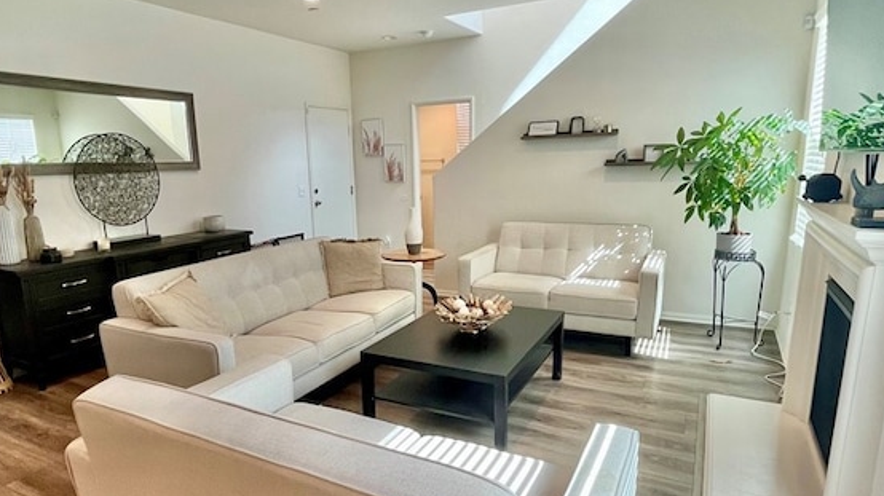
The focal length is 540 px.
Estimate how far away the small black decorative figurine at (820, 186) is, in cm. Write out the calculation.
Opposite edges: (800, 181), (842, 181)
Physical span: about 18.4 cm
Span in pixels = 842 - 800 = 42 px
Distance = focal length * physical span / span in pixels = 540 * 18.4 / 42 = 236.6 cm
